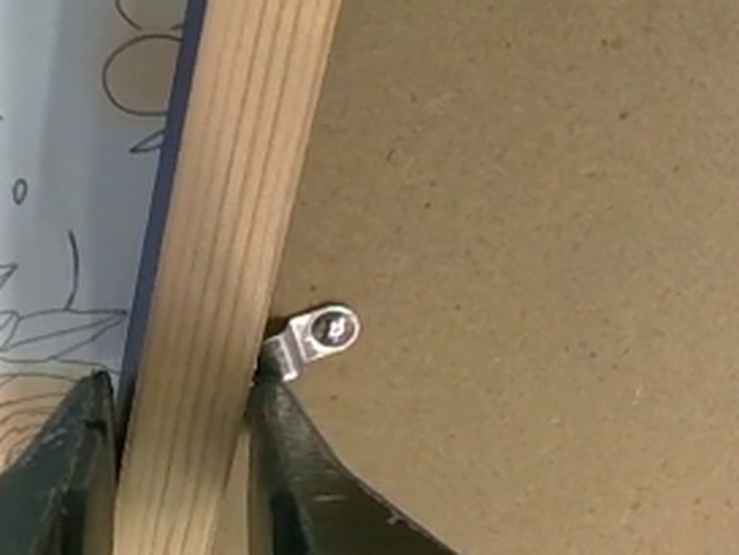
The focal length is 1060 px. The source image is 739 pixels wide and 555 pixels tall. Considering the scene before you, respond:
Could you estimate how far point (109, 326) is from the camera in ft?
0.49

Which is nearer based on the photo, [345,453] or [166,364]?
[166,364]

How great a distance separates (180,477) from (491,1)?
2.97 inches

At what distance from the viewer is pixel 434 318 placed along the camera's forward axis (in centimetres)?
16.0

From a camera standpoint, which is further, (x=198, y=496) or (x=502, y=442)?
(x=502, y=442)

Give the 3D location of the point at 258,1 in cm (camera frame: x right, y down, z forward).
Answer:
(-1.3, -3.2, 12.1)

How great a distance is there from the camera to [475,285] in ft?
0.52

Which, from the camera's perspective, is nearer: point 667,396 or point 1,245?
point 1,245

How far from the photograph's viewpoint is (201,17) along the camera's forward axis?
12.2 centimetres

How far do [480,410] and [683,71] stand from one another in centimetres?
5.7

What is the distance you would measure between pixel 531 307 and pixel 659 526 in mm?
51

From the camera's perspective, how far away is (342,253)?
0.15 m

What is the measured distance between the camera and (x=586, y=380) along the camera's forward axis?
0.17 m

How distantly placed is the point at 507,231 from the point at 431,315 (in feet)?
0.05

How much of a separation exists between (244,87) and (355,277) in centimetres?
3.9

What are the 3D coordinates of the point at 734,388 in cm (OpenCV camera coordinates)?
(5.7, 1.8, 17.9)

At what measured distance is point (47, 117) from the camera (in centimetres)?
13.5

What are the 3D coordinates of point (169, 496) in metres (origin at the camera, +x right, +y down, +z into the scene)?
(-0.027, 0.030, 0.143)

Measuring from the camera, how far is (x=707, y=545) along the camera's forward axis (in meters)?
0.19

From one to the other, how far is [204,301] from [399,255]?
3.3 cm

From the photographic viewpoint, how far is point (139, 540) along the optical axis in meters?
0.14
